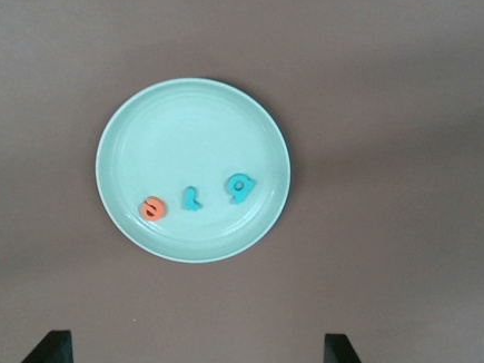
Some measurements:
What forward distance along the tool axis separates the fingertips from the blue plate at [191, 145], in inches?

Something like 11.8 in.

What move in the plane at right angles to the fingers makes the tool tip face the blue plate head-on, in inches?

About 1.1 in to the left and 2.7 in up.

